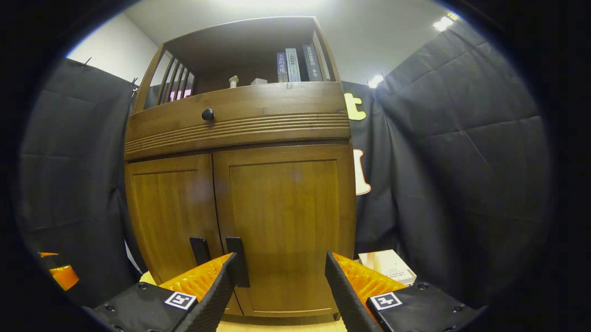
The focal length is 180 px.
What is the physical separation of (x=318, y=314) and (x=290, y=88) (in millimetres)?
650

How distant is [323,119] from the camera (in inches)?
13.28

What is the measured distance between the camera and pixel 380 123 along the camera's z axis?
1118mm

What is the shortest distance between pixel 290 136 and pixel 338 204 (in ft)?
0.56

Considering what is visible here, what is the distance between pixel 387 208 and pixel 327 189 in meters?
0.88

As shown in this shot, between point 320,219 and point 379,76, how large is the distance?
1.40 m

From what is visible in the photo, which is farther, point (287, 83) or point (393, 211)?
point (393, 211)

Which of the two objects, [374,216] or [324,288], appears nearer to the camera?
[324,288]

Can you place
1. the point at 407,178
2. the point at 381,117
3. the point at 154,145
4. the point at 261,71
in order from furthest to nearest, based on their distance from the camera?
the point at 381,117, the point at 407,178, the point at 261,71, the point at 154,145

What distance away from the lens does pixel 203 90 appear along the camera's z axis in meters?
0.66

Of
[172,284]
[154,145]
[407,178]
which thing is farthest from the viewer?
[407,178]

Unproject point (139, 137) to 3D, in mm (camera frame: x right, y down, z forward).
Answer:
(-360, -87, 294)

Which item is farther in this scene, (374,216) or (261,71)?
(374,216)

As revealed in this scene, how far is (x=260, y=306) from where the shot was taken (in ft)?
1.04

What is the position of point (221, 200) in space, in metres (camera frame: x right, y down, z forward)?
(-0.140, 0.073, 0.312)

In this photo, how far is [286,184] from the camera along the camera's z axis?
0.32 meters

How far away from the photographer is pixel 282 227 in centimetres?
31.8

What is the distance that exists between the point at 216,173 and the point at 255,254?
0.20m

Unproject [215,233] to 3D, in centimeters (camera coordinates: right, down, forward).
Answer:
(-16.1, 15.3, 30.9)

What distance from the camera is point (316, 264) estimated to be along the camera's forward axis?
1.055ft

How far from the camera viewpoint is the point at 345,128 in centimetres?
33.7

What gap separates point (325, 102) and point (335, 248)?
1.107 feet

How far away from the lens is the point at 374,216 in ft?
3.29
